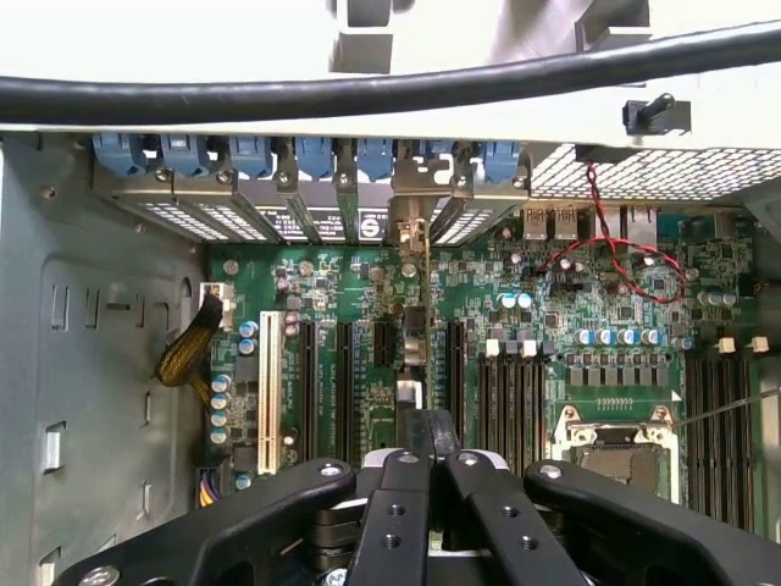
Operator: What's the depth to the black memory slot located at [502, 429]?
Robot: ~0.271 m.
